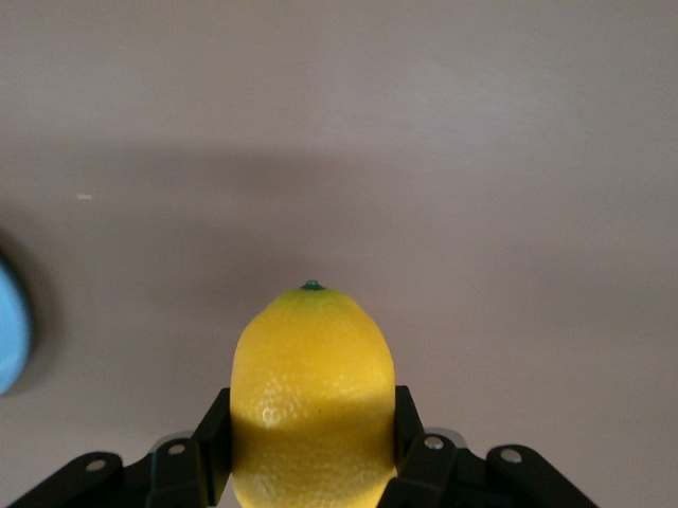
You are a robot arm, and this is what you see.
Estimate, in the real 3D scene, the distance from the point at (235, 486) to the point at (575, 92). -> 0.347 meters
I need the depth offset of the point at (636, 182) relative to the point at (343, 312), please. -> 0.184 meters
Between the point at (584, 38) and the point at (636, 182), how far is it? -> 0.122 meters
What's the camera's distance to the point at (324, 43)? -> 0.314 meters
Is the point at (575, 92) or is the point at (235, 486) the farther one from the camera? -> the point at (575, 92)
